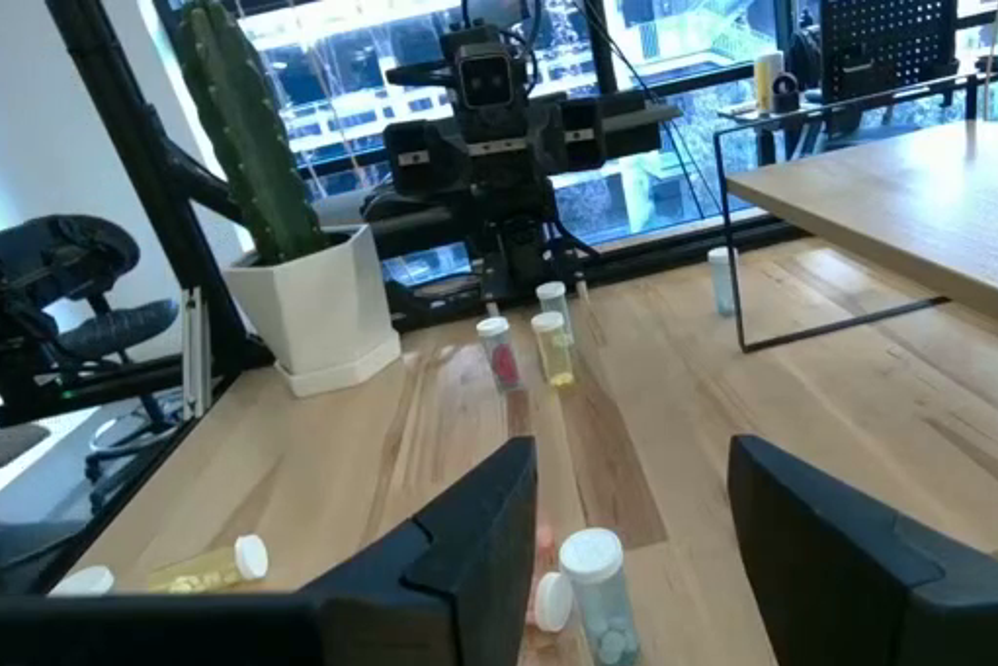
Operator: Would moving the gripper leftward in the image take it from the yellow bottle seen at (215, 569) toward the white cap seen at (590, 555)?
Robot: no
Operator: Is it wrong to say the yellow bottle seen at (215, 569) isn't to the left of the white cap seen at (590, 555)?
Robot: yes
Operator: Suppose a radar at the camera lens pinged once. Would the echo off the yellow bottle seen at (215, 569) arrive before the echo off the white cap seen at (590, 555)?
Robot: no
